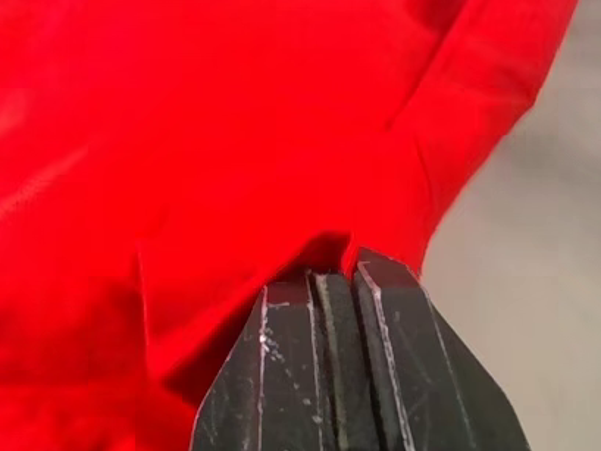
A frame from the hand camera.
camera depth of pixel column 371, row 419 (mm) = 61
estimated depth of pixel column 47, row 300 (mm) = 115
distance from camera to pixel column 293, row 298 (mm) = 73
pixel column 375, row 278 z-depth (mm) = 75
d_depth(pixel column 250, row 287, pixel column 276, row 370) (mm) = 25
